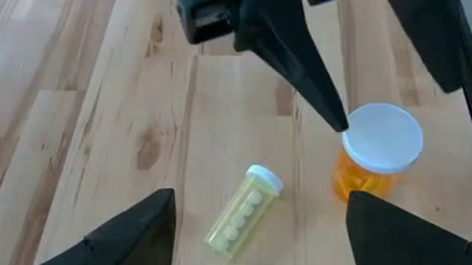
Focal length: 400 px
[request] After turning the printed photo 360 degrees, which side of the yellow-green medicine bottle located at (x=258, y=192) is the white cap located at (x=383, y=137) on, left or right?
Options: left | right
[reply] right
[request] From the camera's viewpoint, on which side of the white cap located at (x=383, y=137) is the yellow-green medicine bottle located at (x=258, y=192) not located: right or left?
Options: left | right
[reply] right
